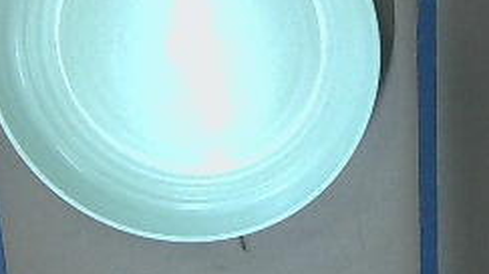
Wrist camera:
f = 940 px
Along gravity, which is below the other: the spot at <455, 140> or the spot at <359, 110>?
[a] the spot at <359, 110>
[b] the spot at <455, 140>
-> b
